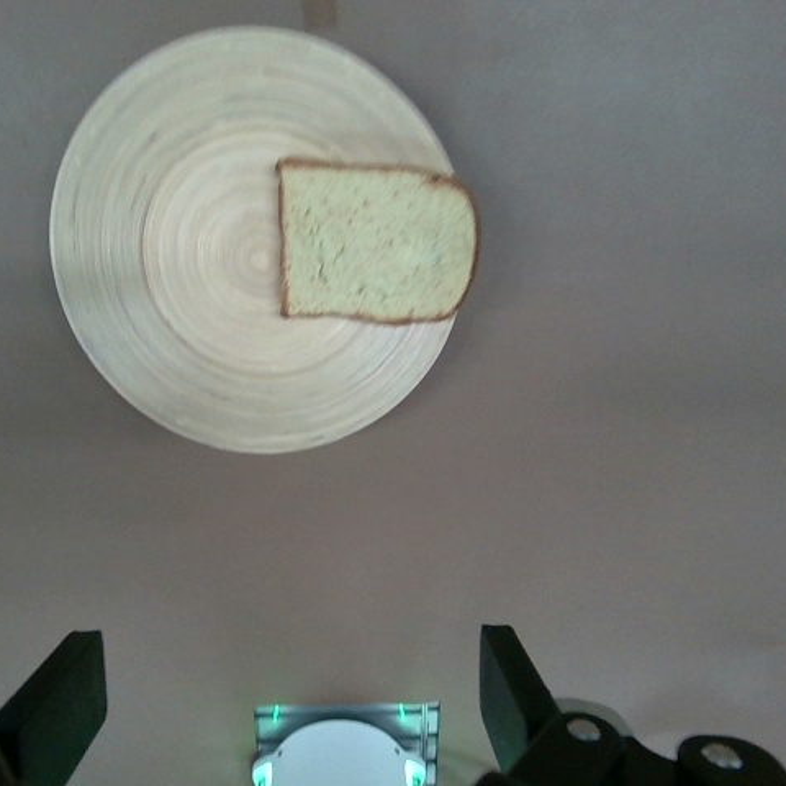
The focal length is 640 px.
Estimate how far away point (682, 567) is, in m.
0.599
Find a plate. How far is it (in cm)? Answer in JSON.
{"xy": [176, 279], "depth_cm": 49.3}
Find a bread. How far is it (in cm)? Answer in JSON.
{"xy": [379, 244], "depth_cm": 44.9}
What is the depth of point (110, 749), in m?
0.679
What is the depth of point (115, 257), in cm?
47.6
